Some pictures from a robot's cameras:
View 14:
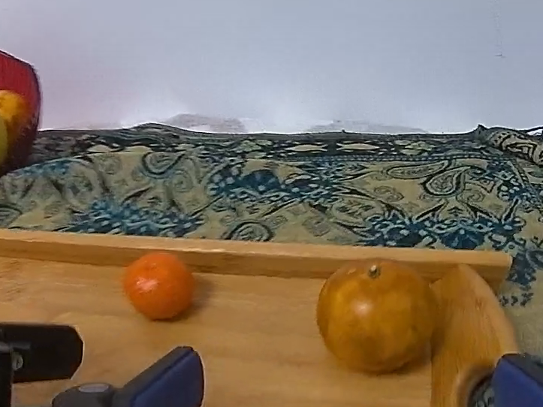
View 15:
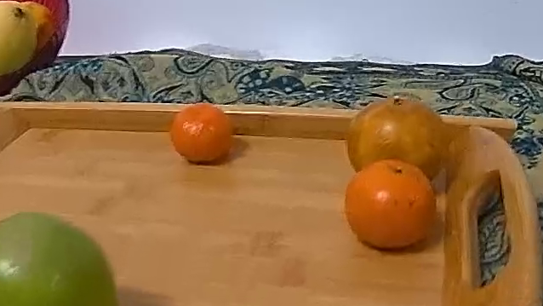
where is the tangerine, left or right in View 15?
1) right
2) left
1) right
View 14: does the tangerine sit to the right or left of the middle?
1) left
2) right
1) left
